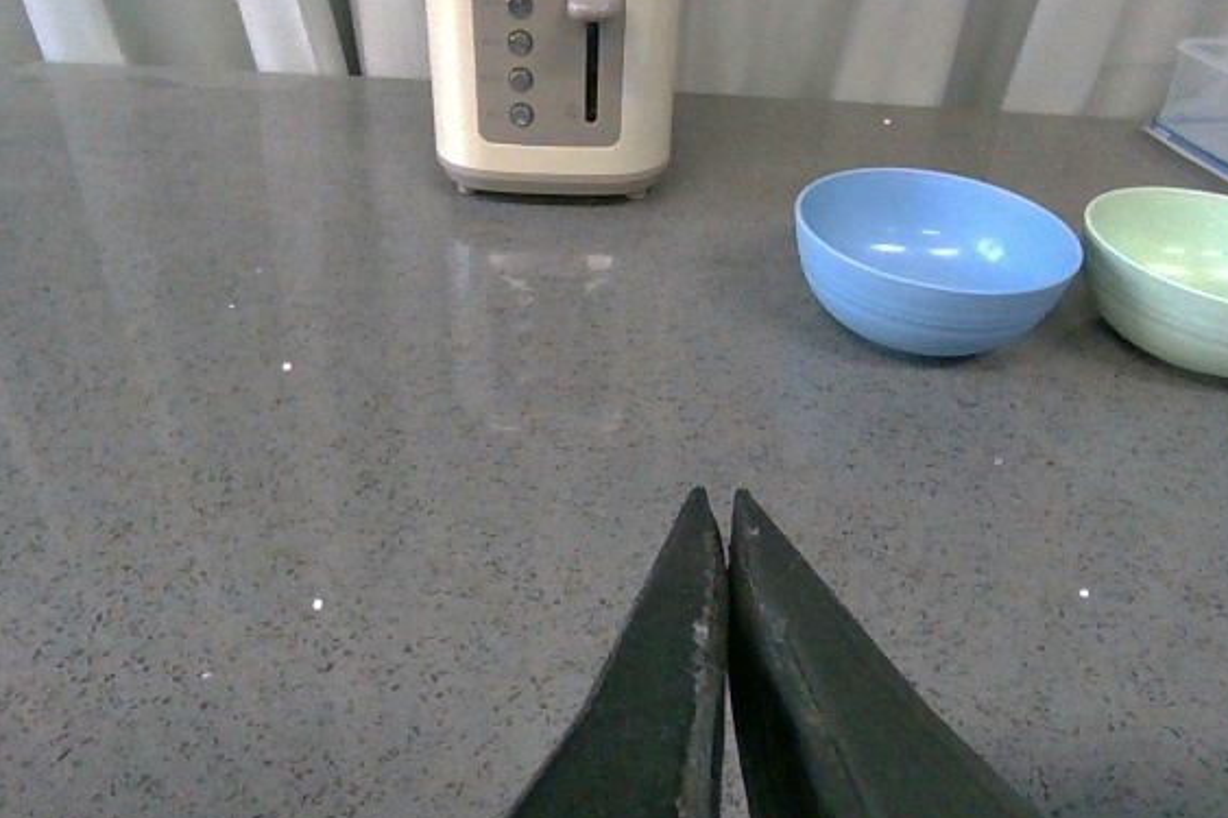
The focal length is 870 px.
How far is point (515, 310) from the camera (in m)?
0.44
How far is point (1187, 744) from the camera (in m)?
0.25
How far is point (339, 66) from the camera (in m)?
0.77
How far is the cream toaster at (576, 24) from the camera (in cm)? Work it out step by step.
Actual size ≈ 14.2 cm
Opposite edges: (427, 21), (676, 27)
Size in the image = √((676 - 427)² + (27 - 21)²) = 249 px
Distance from the camera = focal length · actual size / size in the image = 870 · 14.2 / 249 = 49.6 cm
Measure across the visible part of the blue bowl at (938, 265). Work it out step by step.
Actual size ≈ 12.7 cm
Opposite edges: (801, 261), (1080, 261)
Size in the image = 1080 - 801 = 279 px
